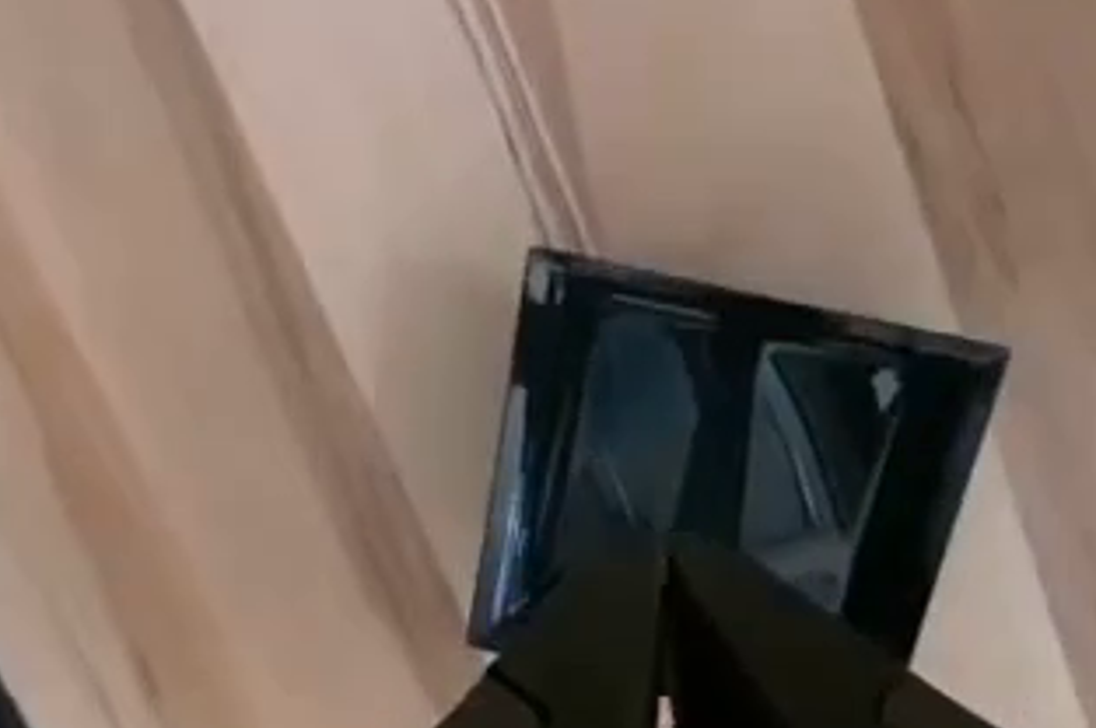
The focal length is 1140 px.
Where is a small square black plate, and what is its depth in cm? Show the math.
Location: (740, 421)
Edge pixels: (500, 446), (949, 521)
Size in pixels = √((949 − 500)² + (521 − 446)²) = 455 px
Physical size ≈ 6.1 cm
Depth = focal length × physical size / size in pixels = 1140 × 6.1 / 455 = 15.3 cm
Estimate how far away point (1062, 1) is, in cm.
13.9
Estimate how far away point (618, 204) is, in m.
0.16
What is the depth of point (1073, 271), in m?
0.15
